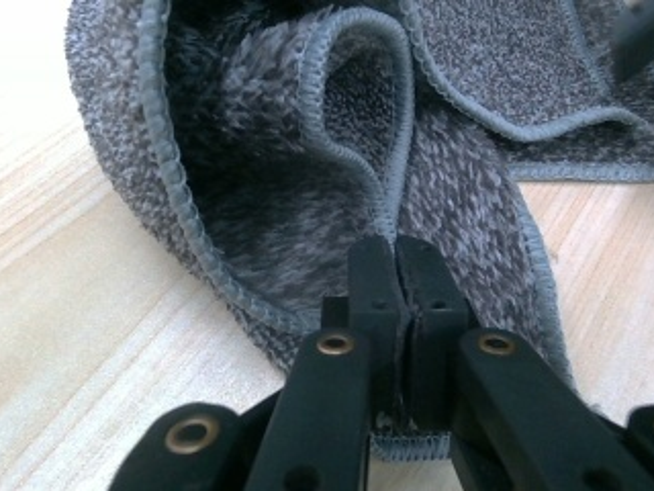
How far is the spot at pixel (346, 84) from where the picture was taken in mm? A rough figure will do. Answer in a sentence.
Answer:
The distance from the camera to the spot at pixel (346, 84) is 127 mm.
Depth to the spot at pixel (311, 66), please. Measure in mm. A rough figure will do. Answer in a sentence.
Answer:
The z-distance from the camera to the spot at pixel (311, 66) is 87 mm.
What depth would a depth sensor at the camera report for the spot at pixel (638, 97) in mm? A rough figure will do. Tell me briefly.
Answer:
The depth of the spot at pixel (638, 97) is 157 mm.
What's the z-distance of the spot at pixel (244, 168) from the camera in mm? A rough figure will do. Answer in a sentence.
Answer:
From the viewpoint of this photo, the spot at pixel (244, 168) is 108 mm away.
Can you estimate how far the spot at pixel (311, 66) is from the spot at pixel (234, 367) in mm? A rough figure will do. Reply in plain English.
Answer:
Straight-line distance, the spot at pixel (234, 367) to the spot at pixel (311, 66): 72 mm.
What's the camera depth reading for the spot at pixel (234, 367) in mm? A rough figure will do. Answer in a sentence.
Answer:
Looking through the camera, the spot at pixel (234, 367) is about 111 mm away.
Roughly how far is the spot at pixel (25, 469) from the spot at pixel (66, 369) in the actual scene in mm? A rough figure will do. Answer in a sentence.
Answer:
The segment joining the spot at pixel (25, 469) and the spot at pixel (66, 369) has a length of 22 mm.
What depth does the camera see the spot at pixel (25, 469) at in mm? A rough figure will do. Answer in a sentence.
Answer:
In this image, the depth of the spot at pixel (25, 469) is roughly 101 mm.
